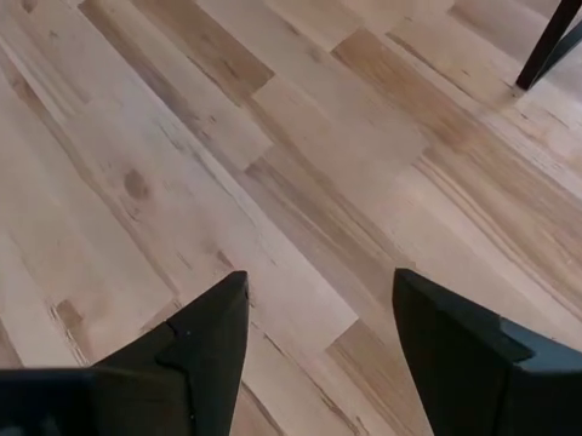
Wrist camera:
the spot at pixel (56, 246) depth	33.4 cm
real distance the spot at pixel (523, 252) to the spot at pixel (520, 42)	17.1 cm
estimated depth of the spot at pixel (523, 252)	26.7 cm
line length the spot at pixel (359, 108) to the spot at pixel (120, 268)	23.4 cm
